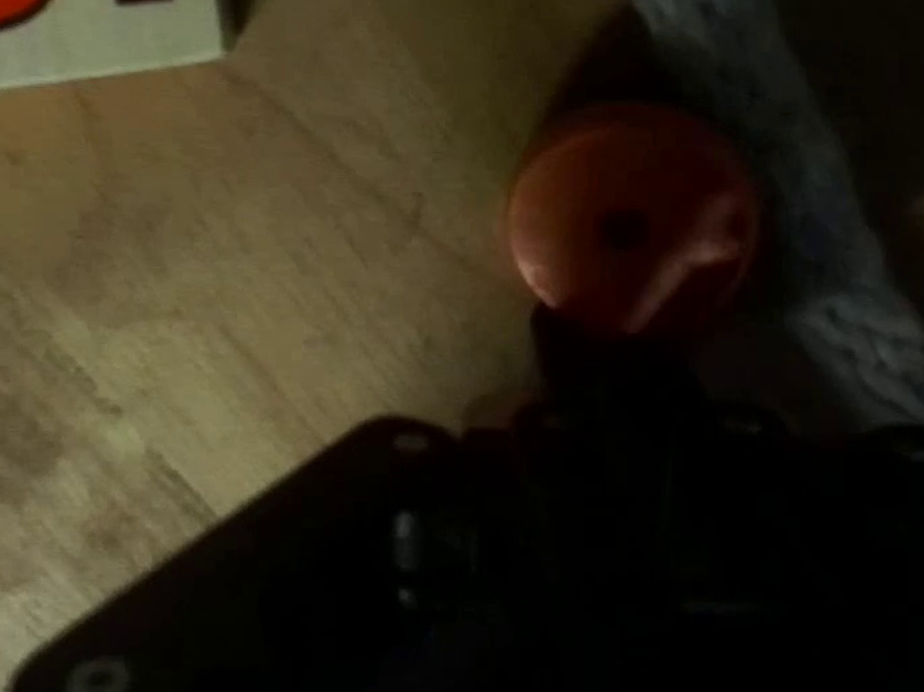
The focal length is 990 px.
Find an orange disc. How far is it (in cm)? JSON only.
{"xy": [630, 203], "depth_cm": 13.7}
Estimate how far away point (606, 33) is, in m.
0.149
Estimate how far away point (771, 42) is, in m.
0.133
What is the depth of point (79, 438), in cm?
17.5
